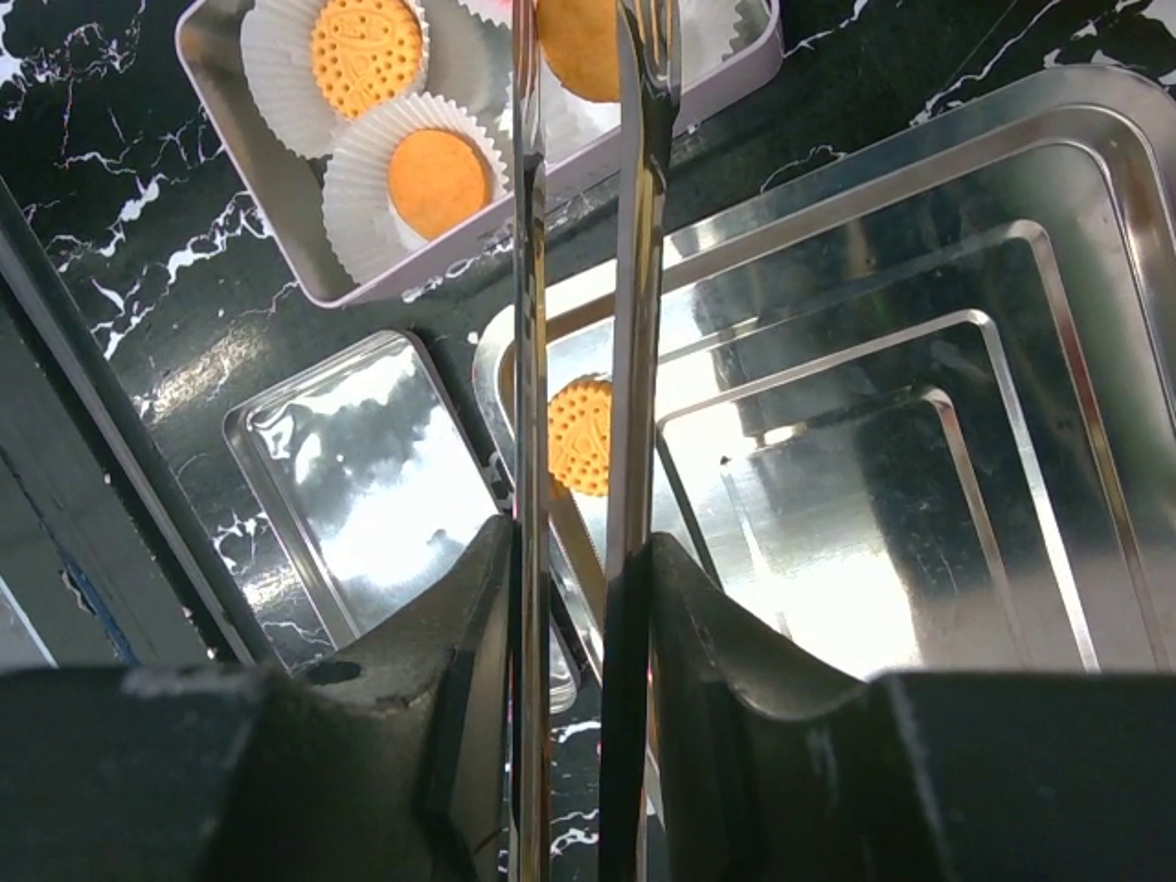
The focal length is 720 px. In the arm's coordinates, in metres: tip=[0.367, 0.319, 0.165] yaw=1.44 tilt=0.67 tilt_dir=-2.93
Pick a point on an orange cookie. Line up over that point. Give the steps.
Orange cookie: pixel (364, 45)
Spot straight below the gripper: (688, 406)
Offset right in the image: about -0.125 m
Offset up in the image: about 0.139 m
Image right, in the arm's axes = (cos(yaw), sin(yaw)) = (cos(1.44), sin(1.44)) = (0.130, 0.991)
Image up, in the arm's axes = (-sin(yaw), cos(yaw)) = (-0.991, 0.130)
Move = offset right * image right + offset up * image up = -0.125 * (0.130, 0.991) + 0.139 * (-0.991, 0.130) = (-0.154, -0.106) m
Goal = tip + move = (0.367, 0.319) + (-0.154, -0.106) = (0.213, 0.213) m
Distance to move = sqrt((-0.154)^2 + (-0.106)^2) = 0.187 m
Already lined up (within 0.02 m)? 0.187 >= 0.02, so no
